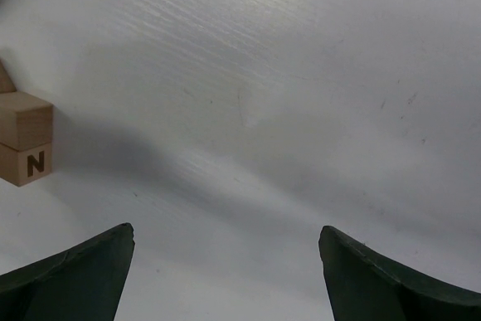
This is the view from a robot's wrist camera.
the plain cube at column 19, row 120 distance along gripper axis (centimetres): 9.0
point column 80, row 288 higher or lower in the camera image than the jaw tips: lower
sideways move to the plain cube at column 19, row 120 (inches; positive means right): -5.5
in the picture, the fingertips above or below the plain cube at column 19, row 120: below
